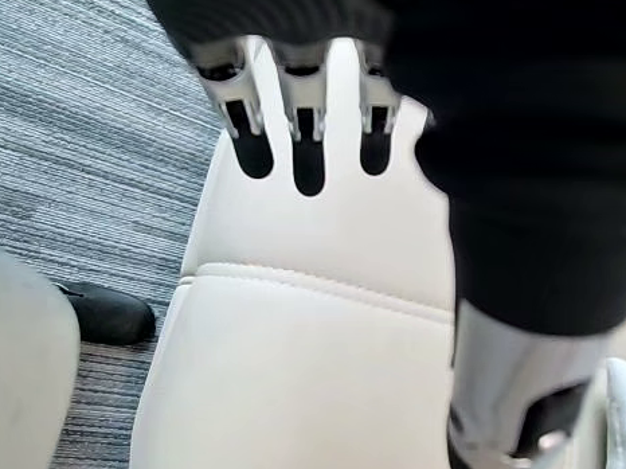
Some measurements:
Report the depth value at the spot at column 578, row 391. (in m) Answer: Looks like 0.064 meters.
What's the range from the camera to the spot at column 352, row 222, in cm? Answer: Close to 23.1 centimeters.
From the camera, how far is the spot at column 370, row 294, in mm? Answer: Somewhere near 224 millimeters.
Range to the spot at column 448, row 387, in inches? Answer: Maybe 9.2 inches.
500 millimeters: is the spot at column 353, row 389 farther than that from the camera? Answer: nope
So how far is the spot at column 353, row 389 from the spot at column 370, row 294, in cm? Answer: Approximately 5.1 centimeters.
